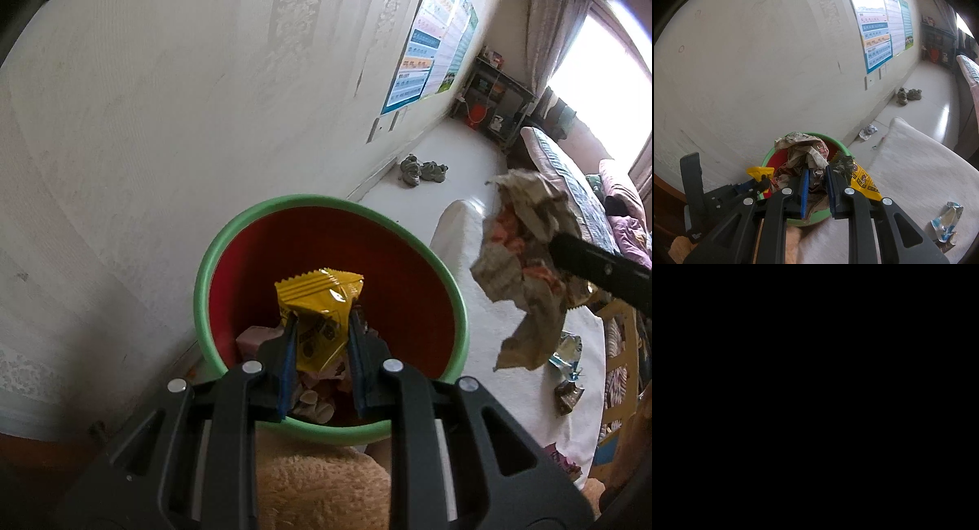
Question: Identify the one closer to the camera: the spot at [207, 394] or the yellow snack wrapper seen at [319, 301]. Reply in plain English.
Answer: I'd say the spot at [207, 394].

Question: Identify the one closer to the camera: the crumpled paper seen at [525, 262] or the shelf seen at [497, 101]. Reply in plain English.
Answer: I'd say the crumpled paper.

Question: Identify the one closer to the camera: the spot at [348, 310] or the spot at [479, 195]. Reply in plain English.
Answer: I'd say the spot at [348, 310].

